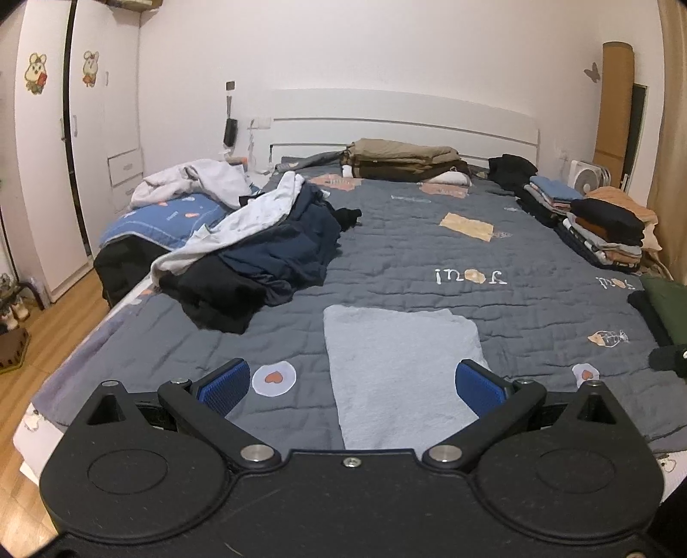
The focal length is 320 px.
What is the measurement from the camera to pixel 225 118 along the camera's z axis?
1.811 metres

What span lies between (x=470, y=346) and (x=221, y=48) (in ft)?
7.285

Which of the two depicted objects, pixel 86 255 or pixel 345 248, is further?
pixel 86 255

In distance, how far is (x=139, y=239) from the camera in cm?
85.8

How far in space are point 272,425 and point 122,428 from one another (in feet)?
1.185

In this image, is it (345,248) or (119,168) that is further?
(119,168)

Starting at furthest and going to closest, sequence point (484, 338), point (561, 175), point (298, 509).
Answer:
point (561, 175), point (484, 338), point (298, 509)

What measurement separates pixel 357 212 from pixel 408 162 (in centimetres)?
72.9

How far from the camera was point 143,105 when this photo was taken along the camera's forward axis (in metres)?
1.720

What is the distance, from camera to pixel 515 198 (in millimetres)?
1513

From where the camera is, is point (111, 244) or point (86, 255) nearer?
point (111, 244)

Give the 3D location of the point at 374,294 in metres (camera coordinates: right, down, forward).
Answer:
(0.046, 0.025, 0.669)

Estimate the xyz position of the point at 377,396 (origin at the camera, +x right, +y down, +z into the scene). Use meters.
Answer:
(0.034, 0.153, 0.411)

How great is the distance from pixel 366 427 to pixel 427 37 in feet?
6.705

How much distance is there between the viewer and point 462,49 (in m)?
1.494

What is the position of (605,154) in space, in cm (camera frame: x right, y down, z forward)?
(171.7, -87.0, 153.1)

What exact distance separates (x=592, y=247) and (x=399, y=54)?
1508mm

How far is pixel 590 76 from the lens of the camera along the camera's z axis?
56.67 inches

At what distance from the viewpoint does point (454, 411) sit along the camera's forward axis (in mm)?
381

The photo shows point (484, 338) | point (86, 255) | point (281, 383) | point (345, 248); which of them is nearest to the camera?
point (281, 383)

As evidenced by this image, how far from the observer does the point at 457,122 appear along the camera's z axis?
5.592 feet

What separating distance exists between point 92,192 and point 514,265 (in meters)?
2.248

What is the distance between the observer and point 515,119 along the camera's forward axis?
5.451ft
